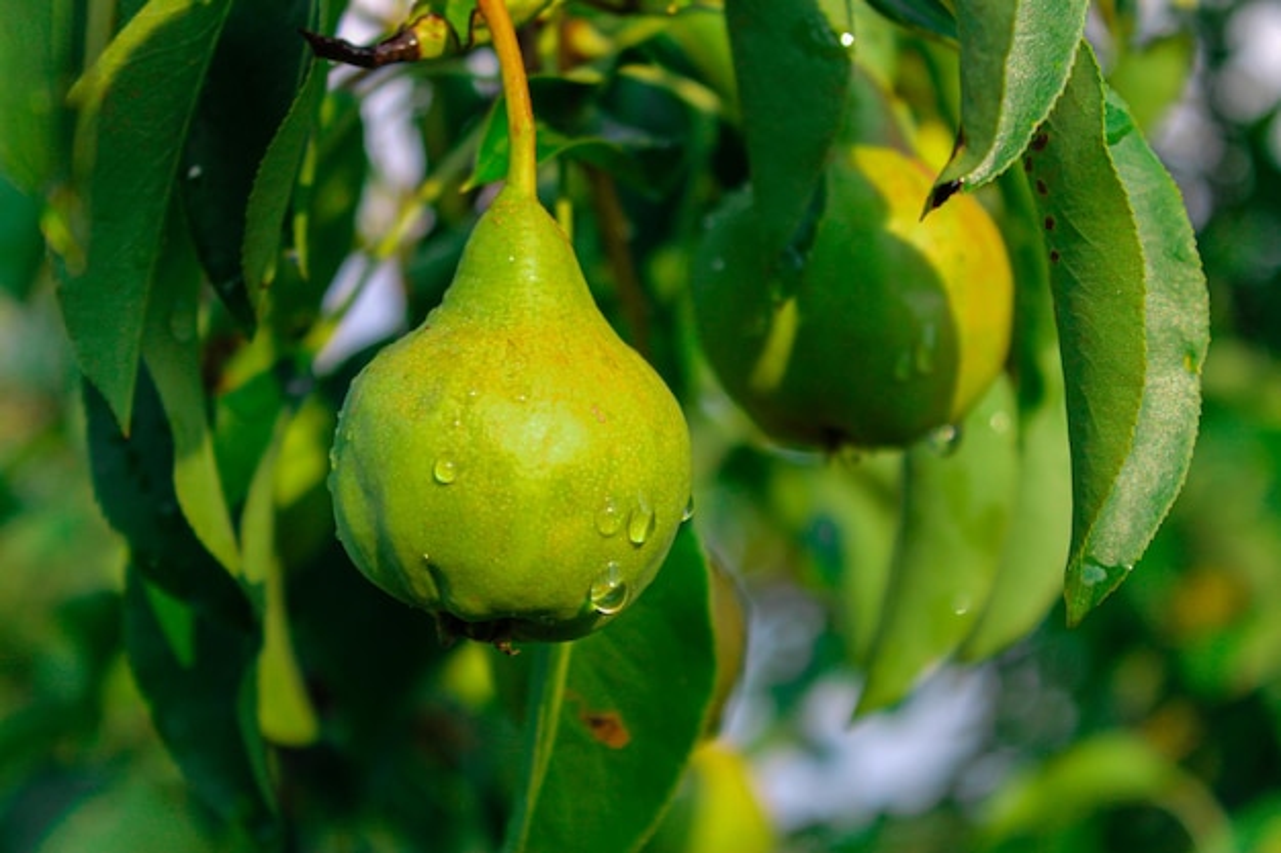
The estimated width of the green pear near (510, 451) is 2.5 inches.
In the real world, the longest dimension of the green leaf near (1120, 328) is about 3.8 inches.
The estimated distance from the green leaf near (1120, 328) to the green pear near (510, 451) is 4.4 inches.
